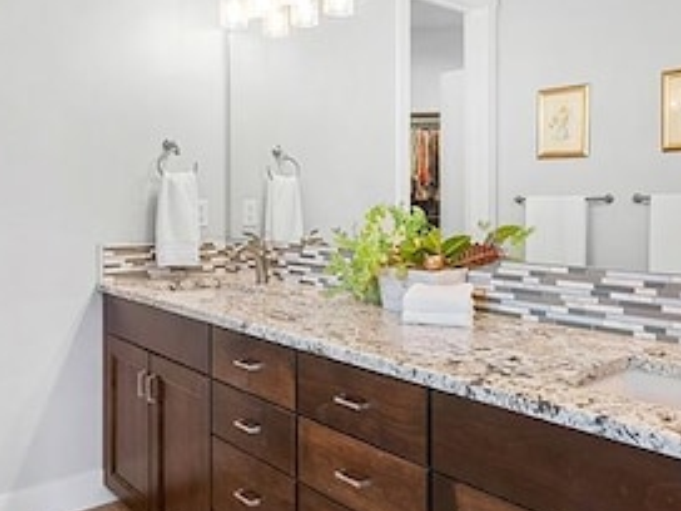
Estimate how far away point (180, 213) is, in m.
2.809
